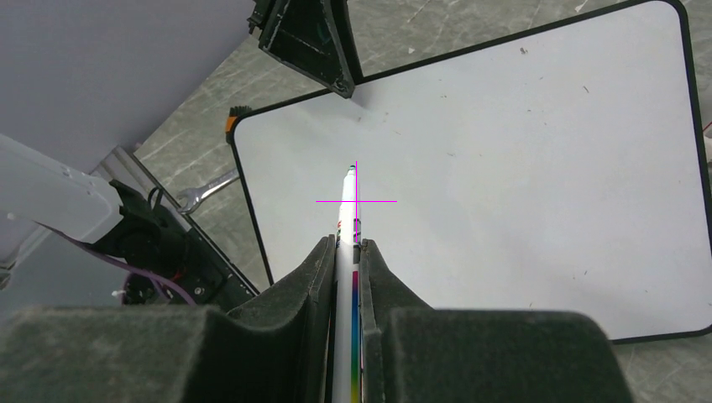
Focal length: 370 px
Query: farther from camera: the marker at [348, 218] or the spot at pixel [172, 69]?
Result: the spot at pixel [172, 69]
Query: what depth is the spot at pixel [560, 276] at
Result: approx. 322mm
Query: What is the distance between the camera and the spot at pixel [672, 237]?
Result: approx. 299mm
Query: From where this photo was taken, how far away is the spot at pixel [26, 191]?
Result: approx. 338mm
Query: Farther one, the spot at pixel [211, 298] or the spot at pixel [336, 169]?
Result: the spot at pixel [211, 298]
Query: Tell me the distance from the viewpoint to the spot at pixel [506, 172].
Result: approx. 320mm
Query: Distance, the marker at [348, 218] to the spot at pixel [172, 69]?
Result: approx. 694mm
